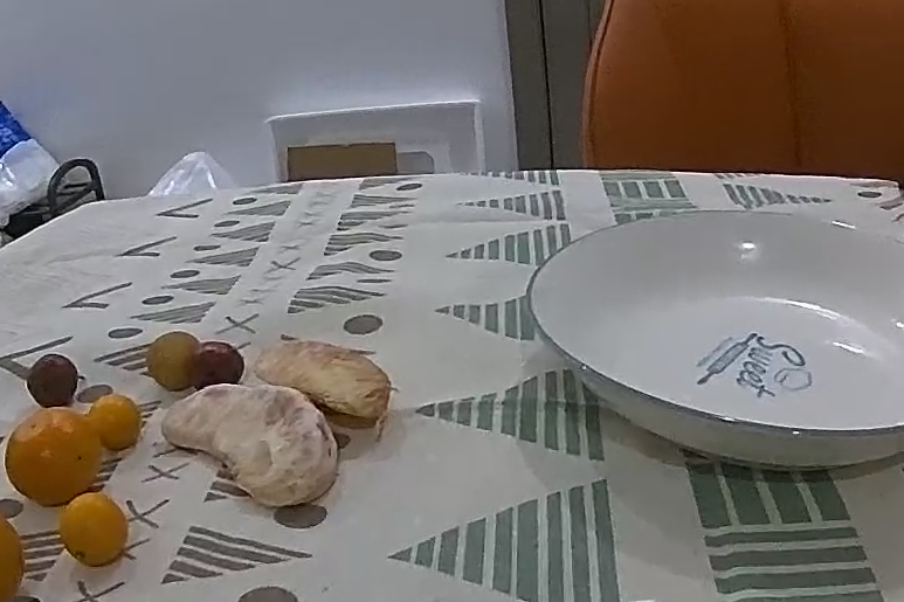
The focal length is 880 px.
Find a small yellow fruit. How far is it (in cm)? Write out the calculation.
Location: (94, 525)
Opposite edges: (93, 492), (93, 566)
Size in pixels = 566 − 492 = 74 px
Actual size ≈ 2.6 cm
Depth = focal length × actual size ÷ size in pixels = 880 × 2.6 ÷ 74 = 30.9 cm
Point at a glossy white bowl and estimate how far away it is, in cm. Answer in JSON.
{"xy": [744, 336], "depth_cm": 36.8}
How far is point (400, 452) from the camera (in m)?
0.336
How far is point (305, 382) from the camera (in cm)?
35.5
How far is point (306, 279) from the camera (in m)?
0.480
